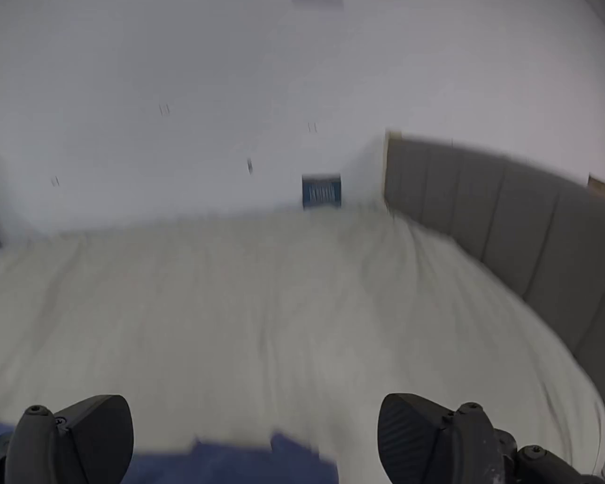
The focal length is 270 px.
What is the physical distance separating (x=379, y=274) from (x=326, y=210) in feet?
1.864

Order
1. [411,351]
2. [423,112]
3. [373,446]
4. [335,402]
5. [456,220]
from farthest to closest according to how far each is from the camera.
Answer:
1. [423,112]
2. [456,220]
3. [411,351]
4. [335,402]
5. [373,446]

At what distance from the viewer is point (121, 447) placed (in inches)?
2.40

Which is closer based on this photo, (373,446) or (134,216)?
(373,446)

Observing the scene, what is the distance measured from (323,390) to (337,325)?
0.442 feet

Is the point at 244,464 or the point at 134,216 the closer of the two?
the point at 244,464

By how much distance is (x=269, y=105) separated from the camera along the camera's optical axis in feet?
3.346

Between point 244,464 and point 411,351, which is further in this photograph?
point 411,351

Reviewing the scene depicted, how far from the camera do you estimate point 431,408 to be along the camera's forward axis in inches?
2.87

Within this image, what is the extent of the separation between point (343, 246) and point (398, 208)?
40.6 cm

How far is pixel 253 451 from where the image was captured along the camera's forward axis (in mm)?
243

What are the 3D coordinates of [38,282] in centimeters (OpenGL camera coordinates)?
(-77.3, -9.5, -51.5)

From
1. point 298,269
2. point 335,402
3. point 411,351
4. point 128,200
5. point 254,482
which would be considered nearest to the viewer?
point 254,482

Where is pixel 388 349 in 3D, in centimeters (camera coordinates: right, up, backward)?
(14.4, -16.9, -39.8)

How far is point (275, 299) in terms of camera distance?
51.6 centimetres

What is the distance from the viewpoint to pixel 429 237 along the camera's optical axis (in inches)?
29.33

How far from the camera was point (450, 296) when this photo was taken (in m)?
0.503

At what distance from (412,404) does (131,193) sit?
126.9 centimetres

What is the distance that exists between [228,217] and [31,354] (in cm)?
83.3

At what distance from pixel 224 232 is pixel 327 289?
1.516 feet

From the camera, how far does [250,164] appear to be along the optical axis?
3.598 feet

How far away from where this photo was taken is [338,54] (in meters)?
0.977

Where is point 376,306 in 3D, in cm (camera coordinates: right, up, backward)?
(14.5, -12.0, -49.5)
